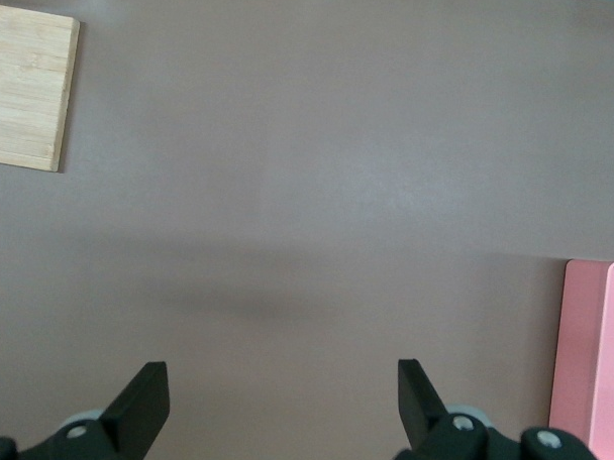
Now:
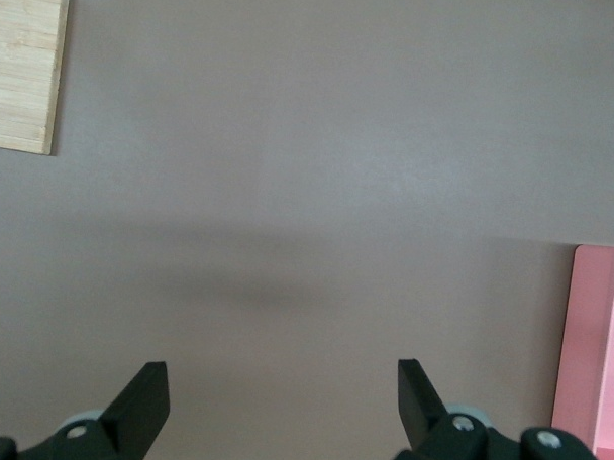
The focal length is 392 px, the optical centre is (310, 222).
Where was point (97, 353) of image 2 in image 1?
[99, 366]
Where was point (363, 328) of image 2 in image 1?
[360, 341]
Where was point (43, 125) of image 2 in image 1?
[52, 143]
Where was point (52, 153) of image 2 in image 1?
[59, 170]
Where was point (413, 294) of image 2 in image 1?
[409, 307]
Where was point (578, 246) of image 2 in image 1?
[568, 261]
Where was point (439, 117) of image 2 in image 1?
[433, 136]
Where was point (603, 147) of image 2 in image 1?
[590, 165]
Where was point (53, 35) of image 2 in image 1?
[63, 58]
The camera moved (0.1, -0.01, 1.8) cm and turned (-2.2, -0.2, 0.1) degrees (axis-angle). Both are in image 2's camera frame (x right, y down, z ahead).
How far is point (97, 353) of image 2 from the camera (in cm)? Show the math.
In image 1: (99, 366)
Lens distortion: small
Corrected for the turn = (99, 366) rotated by (2.2, 0.2, -0.1) degrees = (104, 349)
Disparity in x = 104 − 97 = 7 px, too small to triangulate
Depth by eye ≈ 60.9 cm
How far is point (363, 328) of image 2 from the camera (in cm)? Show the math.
In image 1: (360, 341)
Lens distortion: small
Corrected for the turn = (360, 341) rotated by (2.2, 0.2, -0.1) degrees = (361, 325)
Disparity in y = 325 − 328 = -3 px, too small to triangulate
Depth by eye ≈ 58.7 cm
